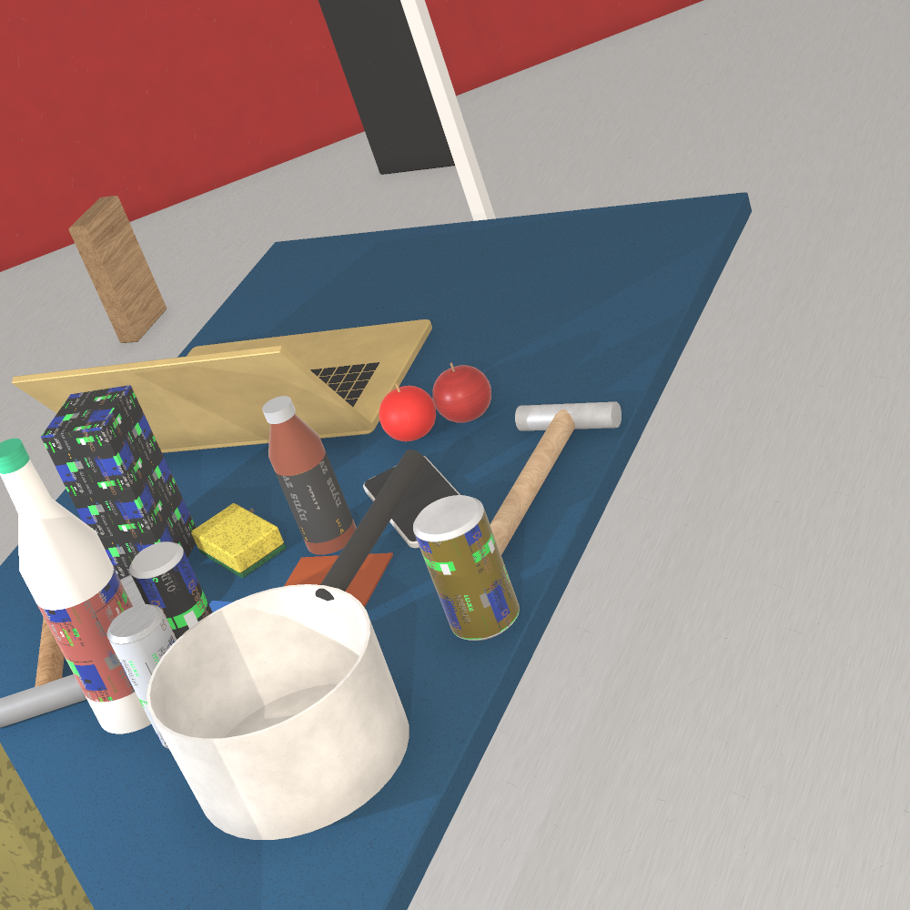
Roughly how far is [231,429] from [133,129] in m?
3.270

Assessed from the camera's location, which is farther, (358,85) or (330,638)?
(358,85)

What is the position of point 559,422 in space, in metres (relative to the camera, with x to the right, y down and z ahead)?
(0.107, -0.033, 1.951)

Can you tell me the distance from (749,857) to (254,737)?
1.273 meters

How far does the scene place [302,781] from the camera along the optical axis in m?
1.547

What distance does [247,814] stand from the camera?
1.570 metres

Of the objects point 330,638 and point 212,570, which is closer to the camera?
point 330,638

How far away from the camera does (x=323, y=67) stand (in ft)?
17.263

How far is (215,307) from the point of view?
467.9cm

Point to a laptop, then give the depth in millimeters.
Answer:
(251, 378), 1992 millimeters

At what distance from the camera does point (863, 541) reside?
10.228 feet

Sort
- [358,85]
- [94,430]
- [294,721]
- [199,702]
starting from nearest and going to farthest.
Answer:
[294,721] < [199,702] < [94,430] < [358,85]

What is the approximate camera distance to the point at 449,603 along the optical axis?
1707 mm

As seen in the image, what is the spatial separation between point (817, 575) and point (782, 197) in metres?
1.399

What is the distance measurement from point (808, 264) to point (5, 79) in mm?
2326

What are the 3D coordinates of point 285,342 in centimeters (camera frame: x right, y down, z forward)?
(-20.8, -13.8, 233.2)

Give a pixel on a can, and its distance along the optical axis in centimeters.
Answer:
(466, 567), 167.7 centimeters

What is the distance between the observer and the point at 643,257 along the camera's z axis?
2.256 metres

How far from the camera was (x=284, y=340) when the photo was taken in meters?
2.337
